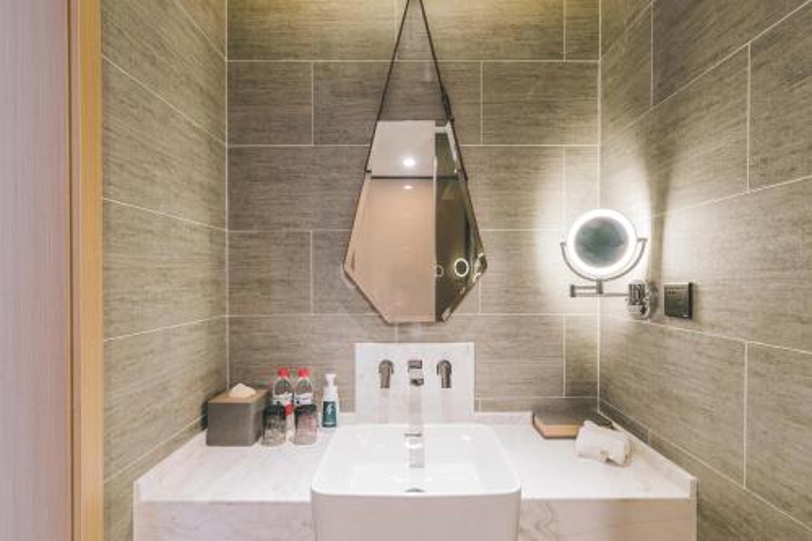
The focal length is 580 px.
[request] Set the gripper width for the gray tissue box at 236,419: how wide is it, in metres? Round it.
[reply] 0.2 meters.
[request] I'm wondering whether the shampoo bottle at 330,403 is less wide than 0.03 meters.
[reply] No.
[request] longest dimension the marble countertop at 302,463
In metres, please. Round it.
[reply] 1.3 meters.
